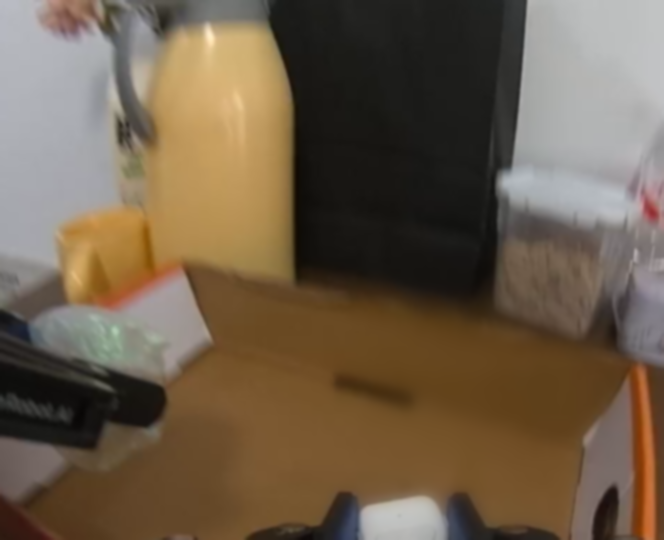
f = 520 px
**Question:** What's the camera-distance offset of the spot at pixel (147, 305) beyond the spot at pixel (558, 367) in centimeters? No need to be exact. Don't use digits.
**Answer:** Seven centimetres

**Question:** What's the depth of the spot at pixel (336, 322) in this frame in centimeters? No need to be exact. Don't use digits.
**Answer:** Thirty-five centimetres

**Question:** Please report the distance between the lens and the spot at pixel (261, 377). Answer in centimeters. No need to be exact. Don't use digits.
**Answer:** Thirty-seven centimetres

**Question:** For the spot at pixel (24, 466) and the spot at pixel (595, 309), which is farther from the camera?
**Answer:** The spot at pixel (595, 309)

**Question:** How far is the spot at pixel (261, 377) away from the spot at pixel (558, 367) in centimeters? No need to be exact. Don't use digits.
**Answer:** Twenty-one centimetres

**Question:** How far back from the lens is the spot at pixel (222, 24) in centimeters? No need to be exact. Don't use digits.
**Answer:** Forty centimetres

